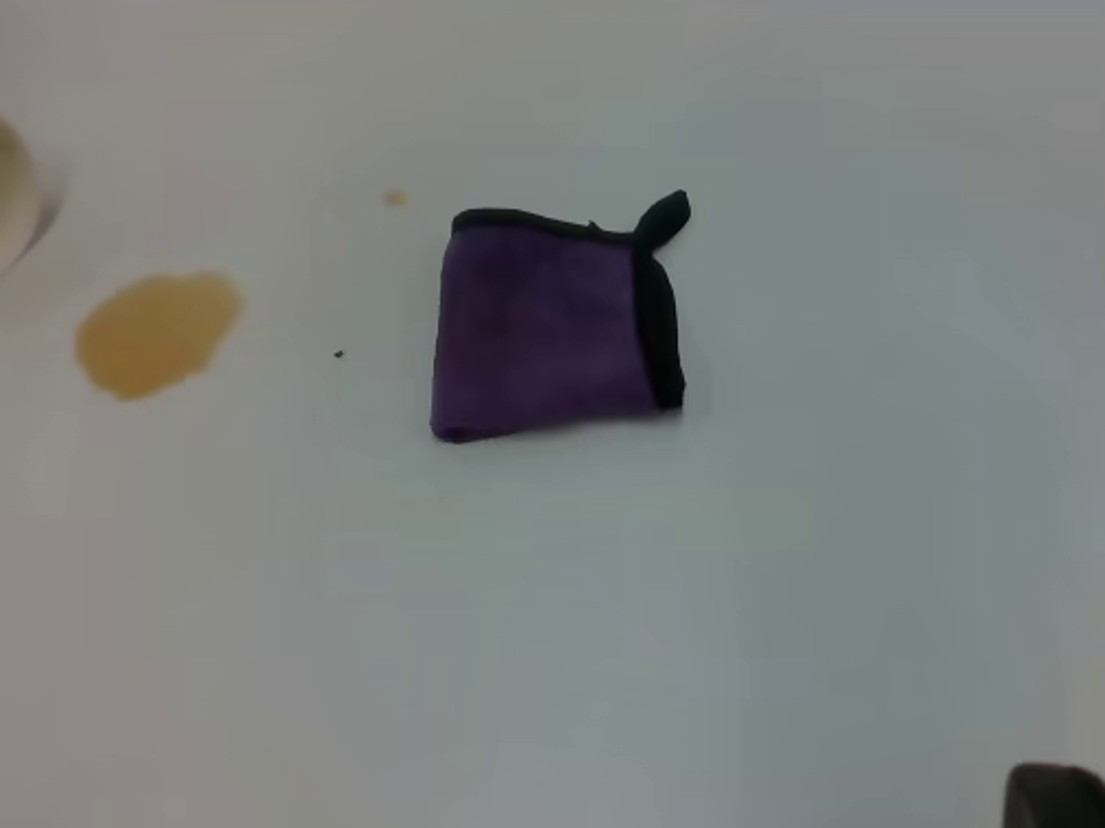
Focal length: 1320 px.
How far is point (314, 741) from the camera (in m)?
0.49
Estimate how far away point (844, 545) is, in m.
0.53
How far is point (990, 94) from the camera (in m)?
0.67
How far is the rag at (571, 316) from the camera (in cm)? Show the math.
Real size ≈ 10.3 cm
Edges: (439, 328), (673, 307)
Size in the image = √((673 − 439)² + (328 − 307)²) = 235 px
Depth = focal length × real size ÷ size in the image = 1320 × 10.3 ÷ 235 = 57.9 cm
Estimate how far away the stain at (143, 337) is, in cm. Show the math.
Real size ≈ 7.6 cm
Edges: (81, 369), (241, 289)
Size in the image = √((241 − 81)² + (369 − 289)²) = 179 px
Depth = focal length × real size ÷ size in the image = 1320 × 7.6 ÷ 179 = 56.0 cm
